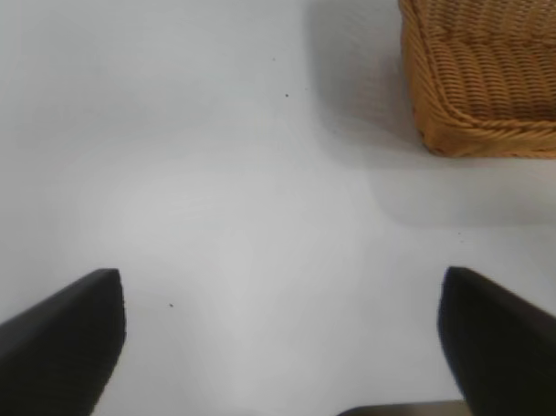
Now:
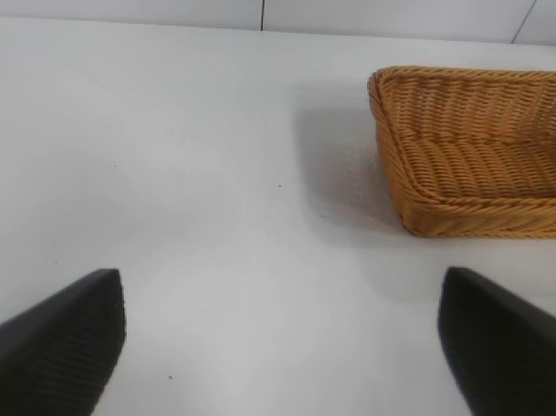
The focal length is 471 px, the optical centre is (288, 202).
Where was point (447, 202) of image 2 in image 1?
[481, 125]
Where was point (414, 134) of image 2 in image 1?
[444, 33]
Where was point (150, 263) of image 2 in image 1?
[144, 181]
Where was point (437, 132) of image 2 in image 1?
[471, 31]
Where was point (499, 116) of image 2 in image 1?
[545, 12]
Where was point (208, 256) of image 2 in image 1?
[208, 175]
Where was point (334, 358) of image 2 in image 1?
[341, 287]
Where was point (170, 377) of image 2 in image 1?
[170, 304]
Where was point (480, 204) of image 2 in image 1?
[518, 128]
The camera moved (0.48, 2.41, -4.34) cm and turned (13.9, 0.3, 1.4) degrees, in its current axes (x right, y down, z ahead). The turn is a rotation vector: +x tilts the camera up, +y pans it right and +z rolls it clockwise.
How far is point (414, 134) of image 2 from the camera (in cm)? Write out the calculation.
Match in image 1: (444, 33)
Lens distortion: small
With the camera's turn undone = (444, 33) rotated by (-13.9, -0.3, -1.4) degrees = (430, 151)
Shift in y = 151 - 134 = 17 px
Pixels from centre = 151 - 202 = -51 px
Depth = (focal length * move down - pixels from centre * move ahead) / shift = (471 * 2.41 - (-51) * (-4.34)) / 17 = (1135.11 - 221.34) / 17 = 913.77 / 17 = 53.8 cm
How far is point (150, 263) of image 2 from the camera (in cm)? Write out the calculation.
Match in image 1: (144, 181)
Lens distortion: small
With the camera's turn undone = (144, 181) rotated by (-13.9, -0.3, -1.4) degrees = (139, 300)
Shift in y = 300 - 263 = 37 px
Pixels from centre = 300 - 202 = 98 px
Depth = (focal length * move down - pixels from centre * move ahead) / shift = (471 * 2.41 - 98 * (-4.34)) / 37 = (1135.11 - (-425.32)) / 37 = 1560.43 / 37 = 42.2 cm
